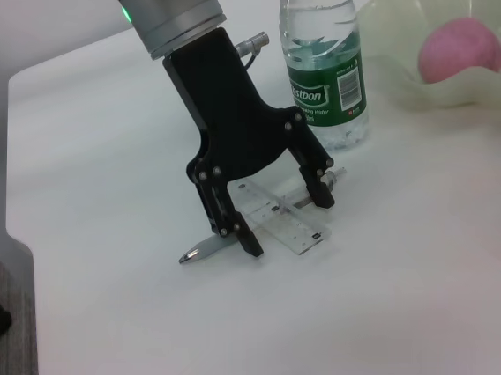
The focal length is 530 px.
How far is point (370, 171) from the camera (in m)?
0.423
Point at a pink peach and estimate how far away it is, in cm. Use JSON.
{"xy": [457, 46], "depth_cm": 43.9}
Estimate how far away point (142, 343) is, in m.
0.348
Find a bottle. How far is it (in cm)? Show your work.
Pixel: (322, 59)
Opposite edges: (283, 55), (360, 46)
Size in pixels = √((360 - 283)² + (55 - 46)²) = 78 px
Real size ≈ 5.8 cm
Distance from the camera = focal length · real size / size in pixels = 530 · 5.8 / 78 = 39.4 cm
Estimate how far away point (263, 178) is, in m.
0.451
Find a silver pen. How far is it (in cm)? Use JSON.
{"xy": [199, 253], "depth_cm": 39.2}
